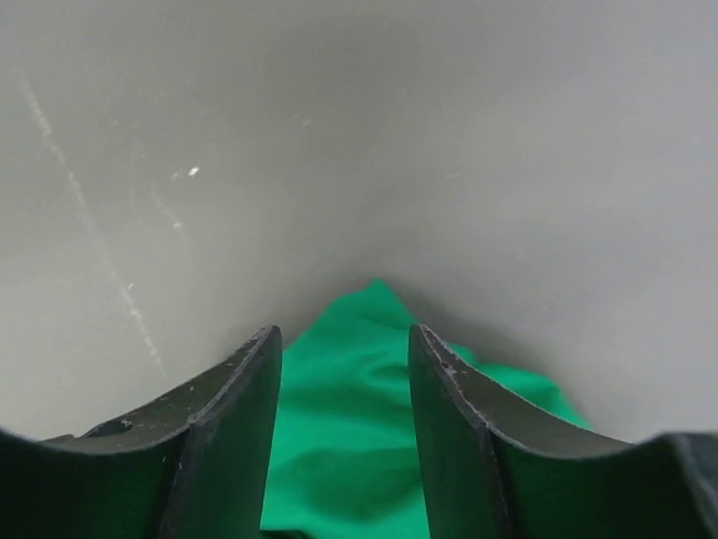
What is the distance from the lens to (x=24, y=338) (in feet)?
0.602

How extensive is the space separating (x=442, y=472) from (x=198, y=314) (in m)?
0.130

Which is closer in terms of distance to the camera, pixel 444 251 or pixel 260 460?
pixel 260 460

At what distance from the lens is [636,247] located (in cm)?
22.4

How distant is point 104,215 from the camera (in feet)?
0.573

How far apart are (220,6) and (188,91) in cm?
3.0

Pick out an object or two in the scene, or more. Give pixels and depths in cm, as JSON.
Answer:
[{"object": "green t-shirt", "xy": [344, 439], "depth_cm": 20.8}]

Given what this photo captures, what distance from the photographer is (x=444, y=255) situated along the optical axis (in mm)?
206

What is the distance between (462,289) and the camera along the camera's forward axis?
0.213 metres

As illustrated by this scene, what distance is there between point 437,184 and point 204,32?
0.101 meters

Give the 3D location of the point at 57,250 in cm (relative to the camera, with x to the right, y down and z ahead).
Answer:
(-11.0, -0.7, 17.6)

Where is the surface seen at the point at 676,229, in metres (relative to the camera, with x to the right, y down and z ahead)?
(0.148, -0.019, 0.225)

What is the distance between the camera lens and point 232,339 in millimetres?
200

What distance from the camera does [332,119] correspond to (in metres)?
0.180

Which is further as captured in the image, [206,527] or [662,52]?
[662,52]

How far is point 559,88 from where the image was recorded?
0.192 m

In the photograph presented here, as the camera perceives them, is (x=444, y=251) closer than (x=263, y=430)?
No

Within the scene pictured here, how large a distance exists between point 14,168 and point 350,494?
181 millimetres
